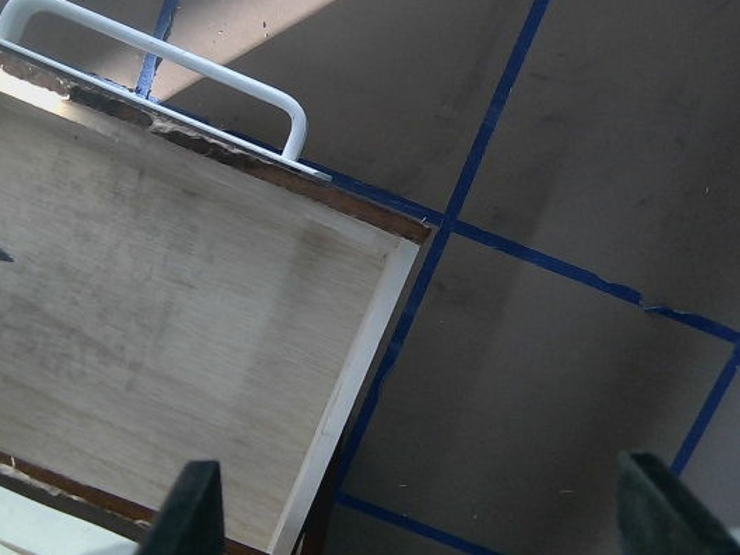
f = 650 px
Prompt: Estimate how much forward motion is left before the fingertips draw even with the white bar handle. Give it in cm.
Response: 17.9

Prompt: Give the horizontal offset in the image from the fingertips to the white bar handle. Give it in cm. Count right as positive.
Response: -18.4

